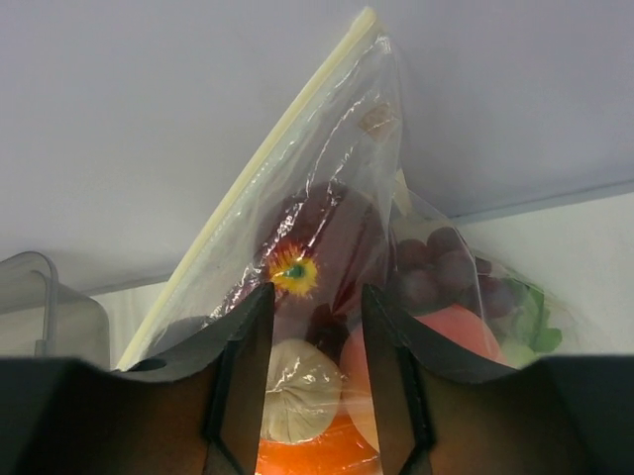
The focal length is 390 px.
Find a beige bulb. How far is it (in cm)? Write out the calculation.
Pixel: (302, 380)
Opposite edges: (296, 442), (309, 344)
Apparent size = √((309 − 296)² + (442 − 344)²) = 99 px
True size ≈ 4.2 cm
Depth = focal length × true size / apparent size = 390 × 4.2 / 99 = 16.5 cm
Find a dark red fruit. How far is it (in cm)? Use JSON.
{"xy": [412, 252], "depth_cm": 21.2}
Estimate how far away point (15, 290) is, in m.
0.334
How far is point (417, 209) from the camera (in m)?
0.228
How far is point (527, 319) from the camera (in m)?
0.209
